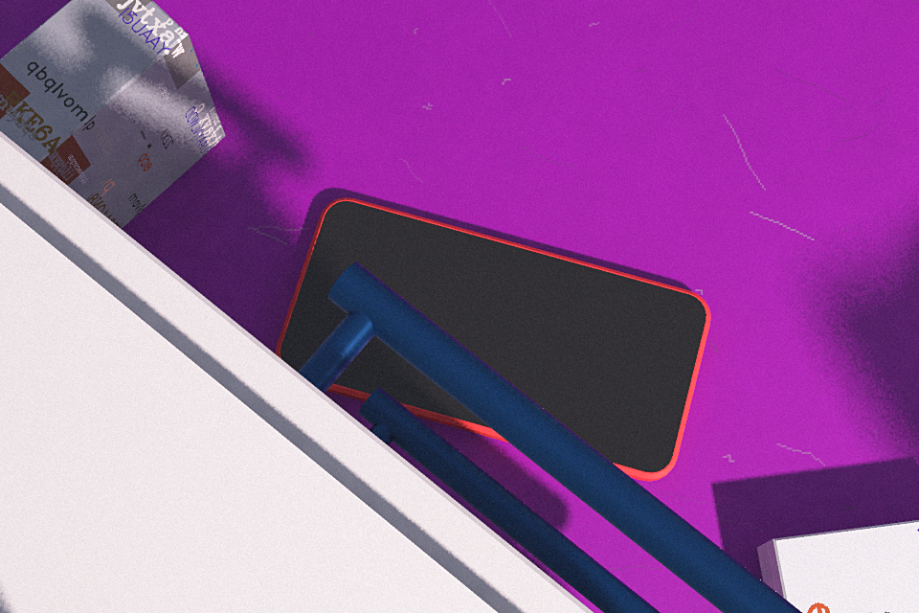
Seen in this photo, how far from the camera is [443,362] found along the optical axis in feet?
1.03

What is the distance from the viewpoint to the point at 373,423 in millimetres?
443

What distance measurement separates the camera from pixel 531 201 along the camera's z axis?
1.774 ft

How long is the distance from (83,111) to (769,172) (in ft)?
0.85

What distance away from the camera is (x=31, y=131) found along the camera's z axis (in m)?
0.45

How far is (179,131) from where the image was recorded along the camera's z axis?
51.2 cm

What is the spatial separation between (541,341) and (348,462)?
0.27 meters

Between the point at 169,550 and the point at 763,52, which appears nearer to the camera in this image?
the point at 169,550

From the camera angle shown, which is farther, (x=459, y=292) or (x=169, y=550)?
(x=459, y=292)

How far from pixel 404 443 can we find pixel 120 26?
0.549 ft

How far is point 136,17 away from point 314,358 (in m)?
0.20

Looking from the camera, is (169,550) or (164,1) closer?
(169,550)

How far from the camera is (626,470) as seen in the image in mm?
504

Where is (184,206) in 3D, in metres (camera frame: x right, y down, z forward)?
(-0.106, -0.038, 0.538)

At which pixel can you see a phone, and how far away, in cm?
(520,324), 51.8 cm

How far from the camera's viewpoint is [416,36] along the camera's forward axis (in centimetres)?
56.0

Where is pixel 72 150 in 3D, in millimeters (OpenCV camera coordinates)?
(-127, -51, 462)

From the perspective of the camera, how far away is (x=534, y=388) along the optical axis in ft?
1.68
